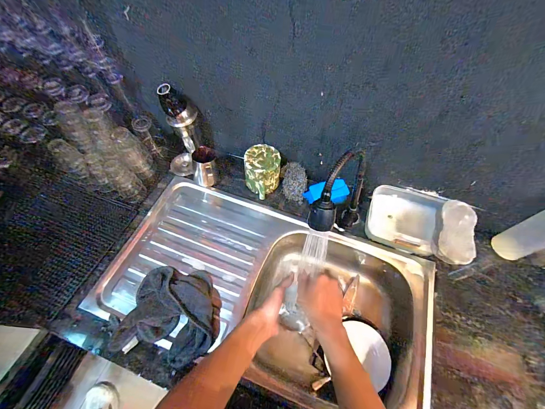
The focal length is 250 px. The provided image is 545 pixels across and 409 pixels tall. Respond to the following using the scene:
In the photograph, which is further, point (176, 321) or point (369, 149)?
point (369, 149)

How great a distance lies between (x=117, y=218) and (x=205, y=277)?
0.973 ft

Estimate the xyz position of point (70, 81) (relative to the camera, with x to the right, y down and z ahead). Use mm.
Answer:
(-543, -330, 664)

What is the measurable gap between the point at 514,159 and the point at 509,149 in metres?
0.027

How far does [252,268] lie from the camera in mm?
609

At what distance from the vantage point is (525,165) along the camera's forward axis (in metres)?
0.526

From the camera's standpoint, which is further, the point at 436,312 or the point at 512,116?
the point at 436,312

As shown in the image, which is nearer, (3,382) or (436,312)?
(436,312)

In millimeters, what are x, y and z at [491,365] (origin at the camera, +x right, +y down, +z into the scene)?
(456, 335, 515)

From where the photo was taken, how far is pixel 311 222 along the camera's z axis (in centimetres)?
45.3

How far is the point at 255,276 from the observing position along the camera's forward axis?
1.970 ft

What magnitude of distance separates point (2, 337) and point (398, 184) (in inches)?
55.69

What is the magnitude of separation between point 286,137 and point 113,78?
48.3 cm

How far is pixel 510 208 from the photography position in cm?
58.2

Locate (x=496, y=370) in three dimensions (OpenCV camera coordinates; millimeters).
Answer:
(462, 342, 511)

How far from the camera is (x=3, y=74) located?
0.659m

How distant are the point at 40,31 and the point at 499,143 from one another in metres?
1.137

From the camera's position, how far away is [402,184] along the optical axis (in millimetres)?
653

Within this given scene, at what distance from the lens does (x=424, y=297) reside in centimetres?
57.9

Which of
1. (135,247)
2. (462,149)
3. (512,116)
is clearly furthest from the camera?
(135,247)

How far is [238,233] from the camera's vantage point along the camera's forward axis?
67.4 cm

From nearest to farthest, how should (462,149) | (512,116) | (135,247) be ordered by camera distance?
(512,116)
(462,149)
(135,247)

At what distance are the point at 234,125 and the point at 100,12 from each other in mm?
391
